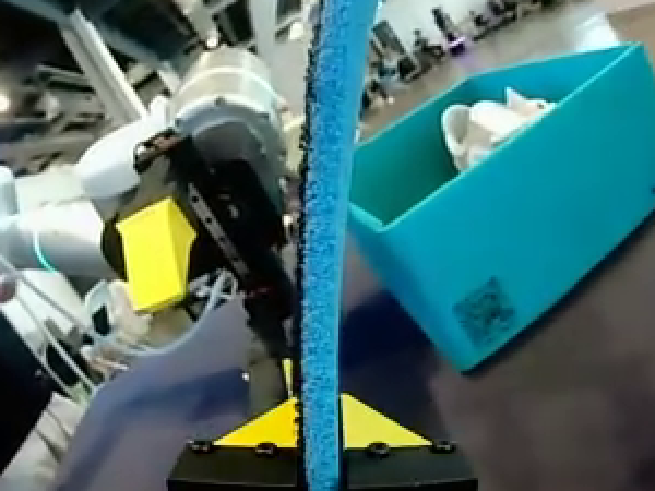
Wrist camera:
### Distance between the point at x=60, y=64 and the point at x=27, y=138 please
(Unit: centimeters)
135.3 centimeters

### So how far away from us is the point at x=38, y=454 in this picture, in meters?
0.849 meters

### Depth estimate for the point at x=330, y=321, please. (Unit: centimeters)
6.8 centimeters

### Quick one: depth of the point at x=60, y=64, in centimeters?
597.1 centimeters

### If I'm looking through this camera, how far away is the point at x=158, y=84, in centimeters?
697.1 centimeters

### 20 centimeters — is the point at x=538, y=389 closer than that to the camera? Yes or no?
no

